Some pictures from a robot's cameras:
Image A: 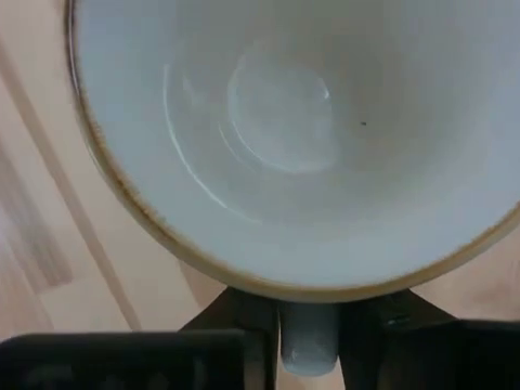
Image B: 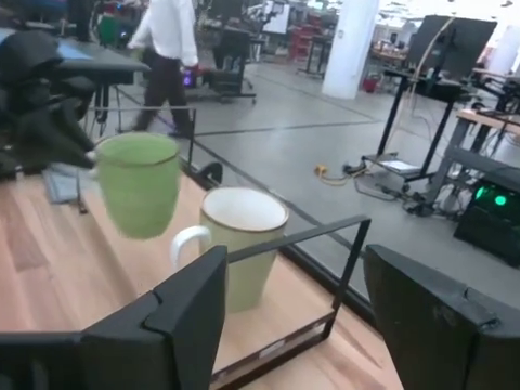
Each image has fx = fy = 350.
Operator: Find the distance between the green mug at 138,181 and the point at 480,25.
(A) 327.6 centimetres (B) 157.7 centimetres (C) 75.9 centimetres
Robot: A
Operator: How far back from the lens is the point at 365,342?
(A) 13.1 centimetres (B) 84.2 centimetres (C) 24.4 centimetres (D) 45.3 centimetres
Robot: D
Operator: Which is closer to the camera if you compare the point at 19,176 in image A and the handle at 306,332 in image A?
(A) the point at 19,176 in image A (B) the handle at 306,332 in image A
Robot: B
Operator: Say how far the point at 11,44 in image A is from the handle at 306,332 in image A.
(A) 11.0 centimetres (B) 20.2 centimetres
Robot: B
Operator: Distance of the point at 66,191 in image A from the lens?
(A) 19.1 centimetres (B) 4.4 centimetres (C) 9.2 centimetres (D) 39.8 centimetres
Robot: A
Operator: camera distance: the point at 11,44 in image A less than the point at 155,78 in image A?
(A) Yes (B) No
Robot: B
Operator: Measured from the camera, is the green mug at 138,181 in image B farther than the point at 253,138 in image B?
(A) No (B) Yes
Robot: A
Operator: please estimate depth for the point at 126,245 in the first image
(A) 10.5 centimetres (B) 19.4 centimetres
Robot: B
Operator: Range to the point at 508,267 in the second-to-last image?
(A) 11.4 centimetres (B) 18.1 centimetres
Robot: B
